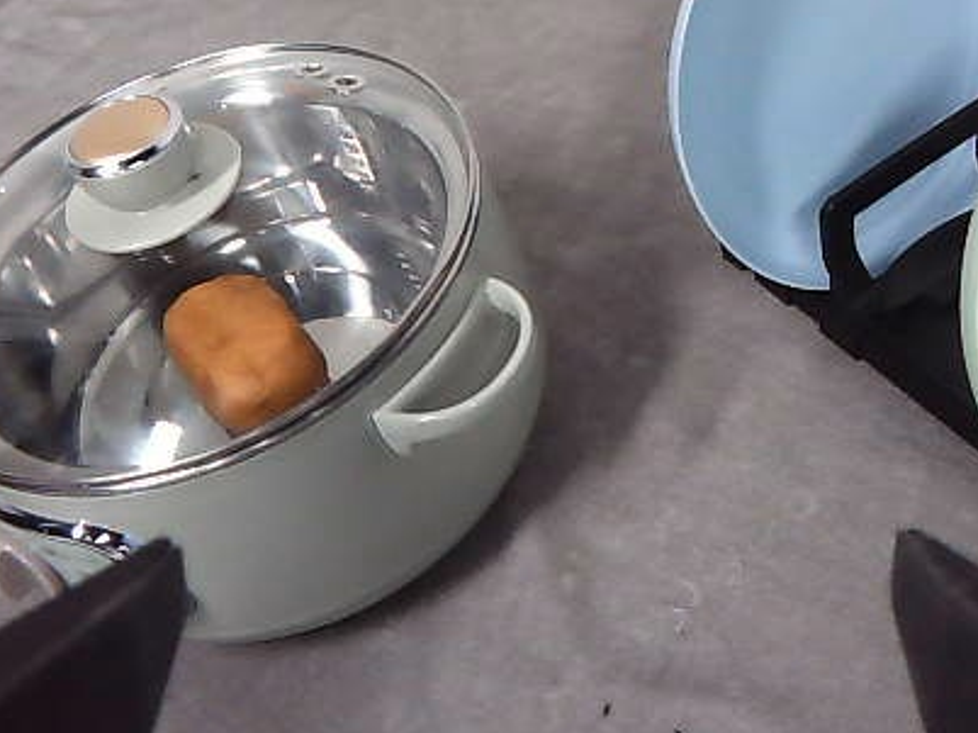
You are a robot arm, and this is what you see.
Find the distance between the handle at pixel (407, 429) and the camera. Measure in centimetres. 38.3 cm
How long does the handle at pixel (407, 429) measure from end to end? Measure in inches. 2.8 in
